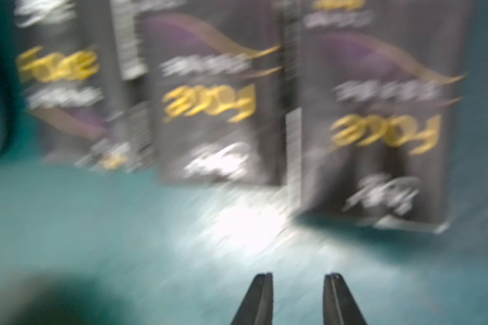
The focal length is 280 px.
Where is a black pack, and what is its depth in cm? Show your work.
Position in the image: (381, 38)
Endpoints: (299, 97), (452, 110)
Size in pixels = √((452 - 299)² + (110 - 97)²) = 154 px
Physical size ≈ 4.2 cm
Distance from the camera = focal length · physical size / size in pixels = 280 · 4.2 / 154 = 7.6 cm
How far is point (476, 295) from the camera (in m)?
0.11
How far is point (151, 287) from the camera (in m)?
0.14
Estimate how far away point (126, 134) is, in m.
0.10
